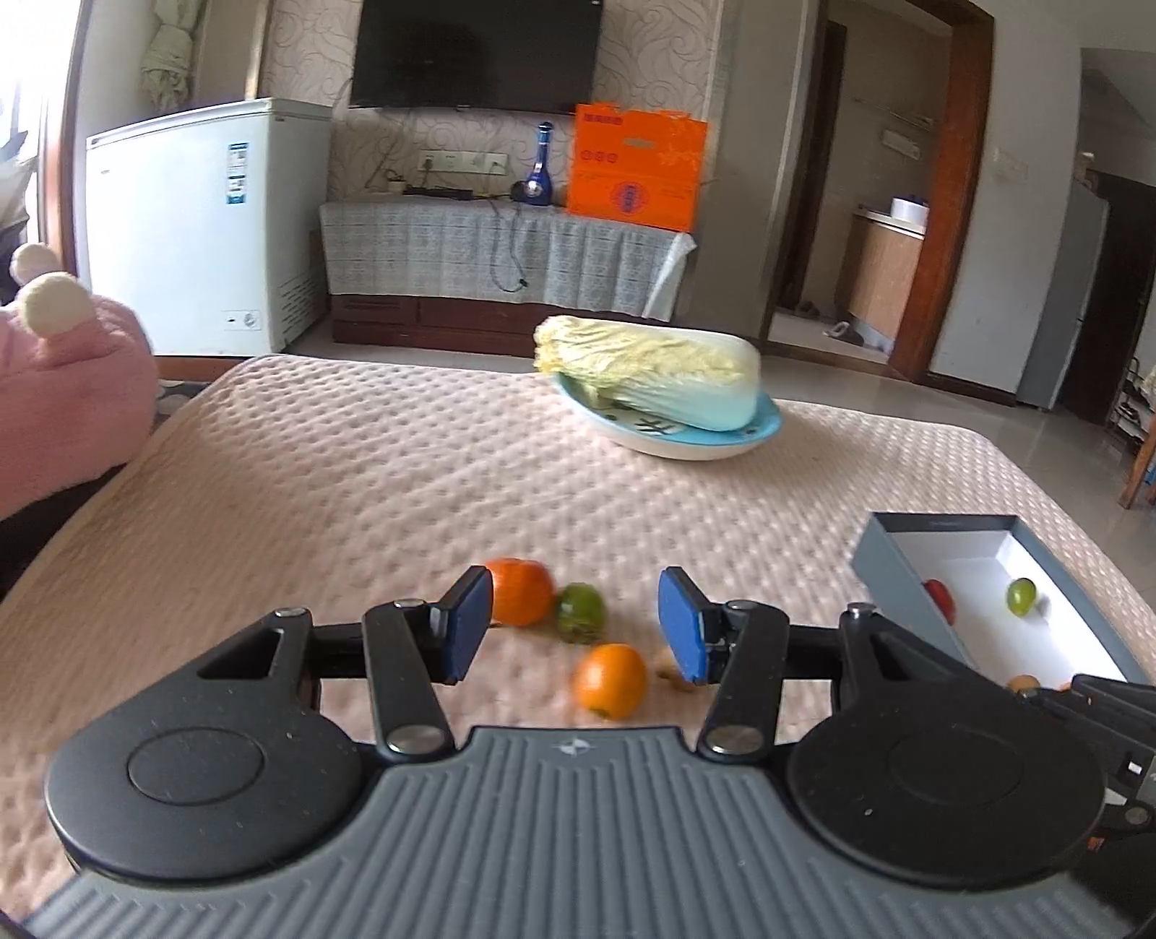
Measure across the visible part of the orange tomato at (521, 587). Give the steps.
Real size ~ 3.3 cm
Endpoints: (517, 558), (526, 625)
Size in pixels = sqrt((526 - 517)**2 + (625 - 558)**2) = 68 px
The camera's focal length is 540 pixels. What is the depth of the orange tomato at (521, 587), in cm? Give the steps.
Distance from the camera = focal length * real size / size in pixels = 540 * 3.3 / 68 = 26.2 cm
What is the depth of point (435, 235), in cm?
158.1
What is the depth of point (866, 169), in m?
2.84
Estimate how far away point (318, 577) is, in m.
0.26
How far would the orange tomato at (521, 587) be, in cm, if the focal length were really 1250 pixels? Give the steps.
Distance from the camera = focal length * real size / size in pixels = 1250 * 3.3 / 68 = 60.7 cm
